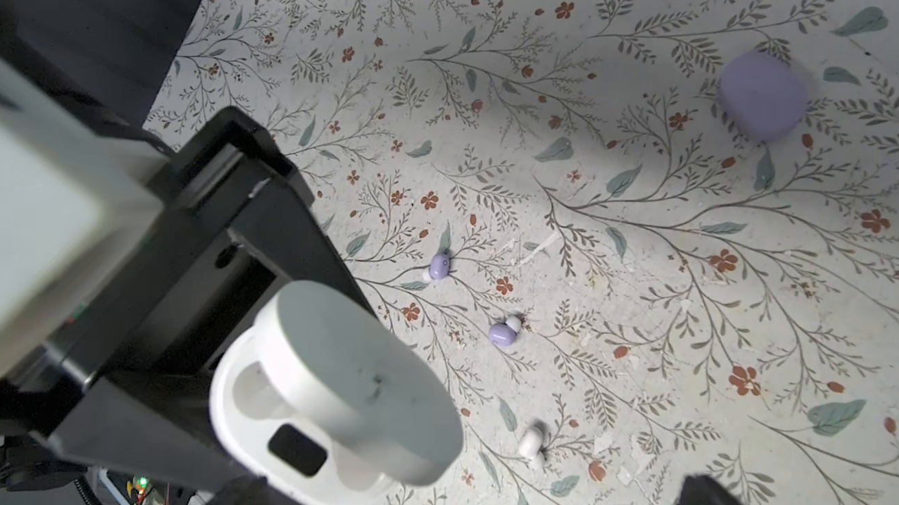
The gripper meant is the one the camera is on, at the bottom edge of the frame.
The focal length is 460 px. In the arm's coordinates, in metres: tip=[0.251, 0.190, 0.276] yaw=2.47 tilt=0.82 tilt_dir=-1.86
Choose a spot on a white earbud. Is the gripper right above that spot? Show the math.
White earbud: pixel (531, 440)
Where the gripper would land: (614, 419)
Error right in the image: about -0.057 m
Error up in the image: about -0.015 m
Image right, in the arm's axes = (cos(yaw), sin(yaw)) = (cos(2.47), sin(2.47)) = (-0.783, 0.622)
Image up, in the arm's axes = (-sin(yaw), cos(yaw)) = (-0.622, -0.783)
Move = error right * image right + error up * image up = -0.057 * (-0.783, 0.622) + (-0.015) * (-0.622, -0.783) = (0.054, -0.024) m
Goal = tip + move = (0.251, 0.190) + (0.054, -0.024) = (0.305, 0.166) m
Length of the move = sqrt(0.054^2 + (-0.024)^2) = 0.059 m
Lined up (within 0.02 m)? 0.059 >= 0.02, so no
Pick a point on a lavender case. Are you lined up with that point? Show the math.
Lavender case: pixel (762, 95)
Where the gripper would land: (614, 419)
Error right in the image: about 0.115 m
Error up in the image: about 0.199 m
Image right, in the arm's axes = (cos(yaw), sin(yaw)) = (cos(2.47), sin(2.47)) = (-0.783, 0.622)
Image up, in the arm's axes = (-sin(yaw), cos(yaw)) = (-0.622, -0.783)
Move = error right * image right + error up * image up = 0.115 * (-0.783, 0.622) + 0.199 * (-0.622, -0.783) = (-0.214, -0.084) m
Goal = tip + move = (0.251, 0.190) + (-0.214, -0.084) = (0.037, 0.106) m
Length of the move = sqrt((-0.214)^2 + (-0.084)^2) = 0.230 m
Lined up (within 0.02 m)? 0.230 >= 0.02, so no
